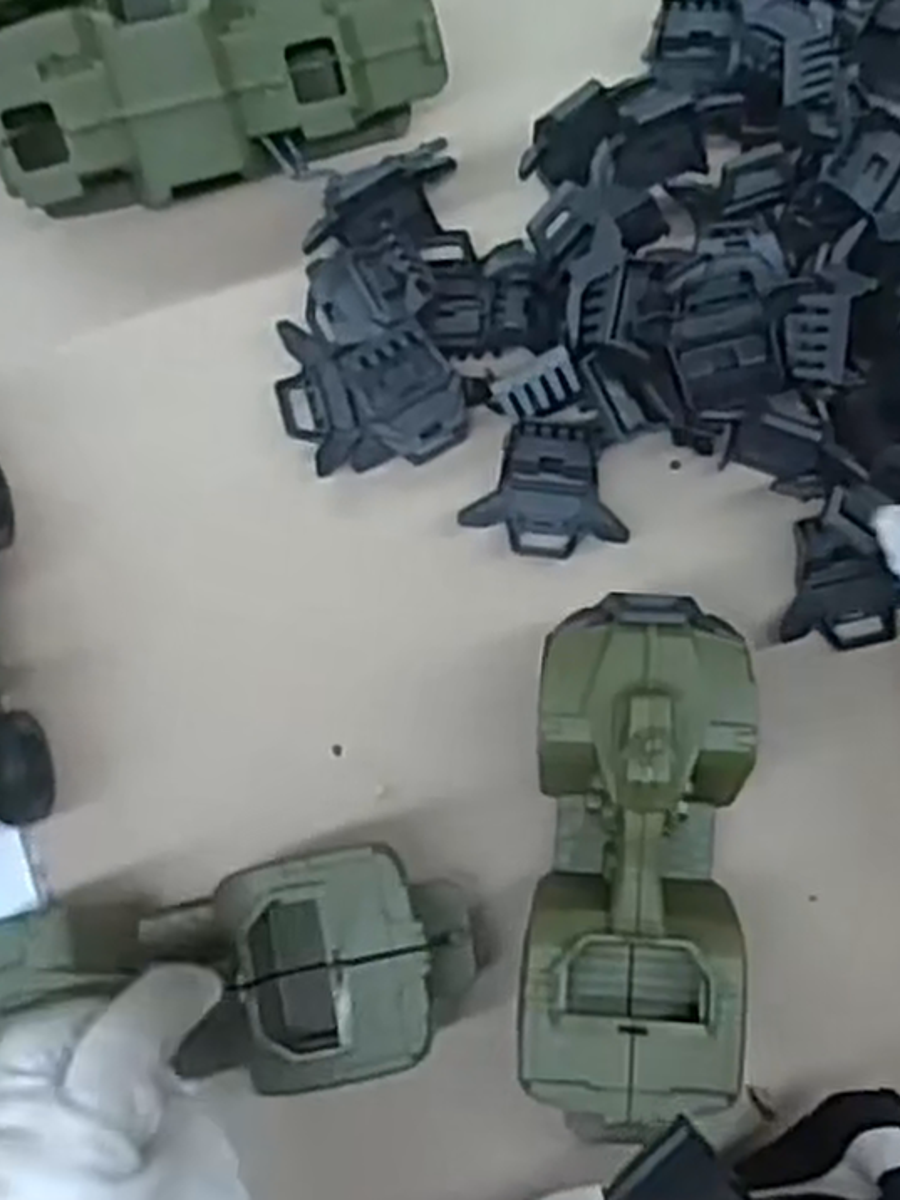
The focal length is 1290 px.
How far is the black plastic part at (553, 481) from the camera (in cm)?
54.4
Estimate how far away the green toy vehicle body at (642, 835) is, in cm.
48.4
